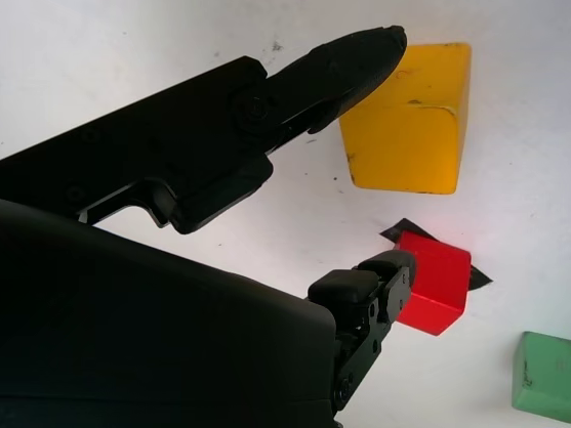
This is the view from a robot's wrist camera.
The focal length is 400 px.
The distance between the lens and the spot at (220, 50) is 22 cm.
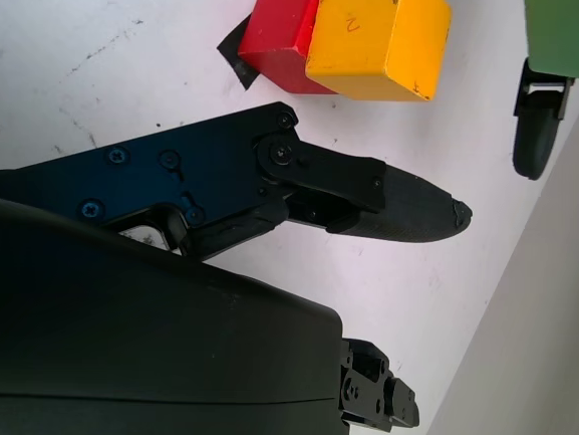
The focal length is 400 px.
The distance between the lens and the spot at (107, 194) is 8 cm.
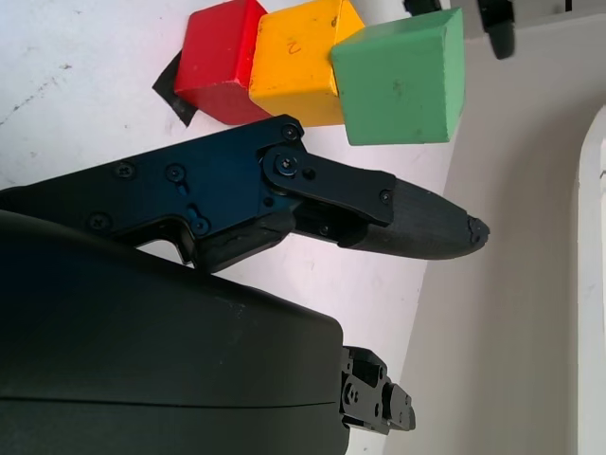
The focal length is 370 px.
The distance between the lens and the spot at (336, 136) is 38 cm.
